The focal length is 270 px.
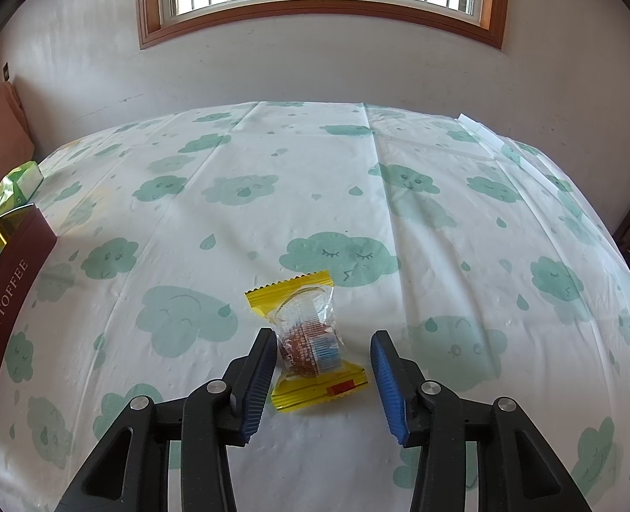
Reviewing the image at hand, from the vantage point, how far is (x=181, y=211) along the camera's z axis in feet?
0.654

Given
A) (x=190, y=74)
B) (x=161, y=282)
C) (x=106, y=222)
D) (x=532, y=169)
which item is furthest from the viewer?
(x=190, y=74)

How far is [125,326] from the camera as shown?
128 mm

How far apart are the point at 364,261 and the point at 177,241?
132 mm

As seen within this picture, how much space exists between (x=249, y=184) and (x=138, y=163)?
7.31 inches

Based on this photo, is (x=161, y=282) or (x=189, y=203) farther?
(x=189, y=203)

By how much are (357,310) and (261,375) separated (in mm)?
68

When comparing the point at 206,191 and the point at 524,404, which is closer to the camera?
the point at 524,404

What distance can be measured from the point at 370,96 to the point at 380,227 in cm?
95.9

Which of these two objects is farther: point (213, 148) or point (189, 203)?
point (213, 148)

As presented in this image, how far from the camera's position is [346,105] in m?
0.389

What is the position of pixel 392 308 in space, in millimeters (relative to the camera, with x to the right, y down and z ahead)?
(42, 29, 139)

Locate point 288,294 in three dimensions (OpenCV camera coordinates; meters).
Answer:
(-0.012, 0.018, 0.122)

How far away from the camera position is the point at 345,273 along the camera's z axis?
156 millimetres

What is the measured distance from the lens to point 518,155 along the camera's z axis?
0.265m

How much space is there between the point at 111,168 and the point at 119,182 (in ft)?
0.239

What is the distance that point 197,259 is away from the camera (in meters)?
0.163

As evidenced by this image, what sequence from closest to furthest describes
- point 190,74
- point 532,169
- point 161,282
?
point 161,282, point 532,169, point 190,74

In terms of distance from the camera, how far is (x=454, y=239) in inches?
6.94

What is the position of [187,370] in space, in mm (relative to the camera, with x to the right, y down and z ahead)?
(-65, 57, 114)

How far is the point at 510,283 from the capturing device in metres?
0.149

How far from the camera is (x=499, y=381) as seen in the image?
4.16 inches

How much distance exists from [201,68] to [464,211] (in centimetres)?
119.0
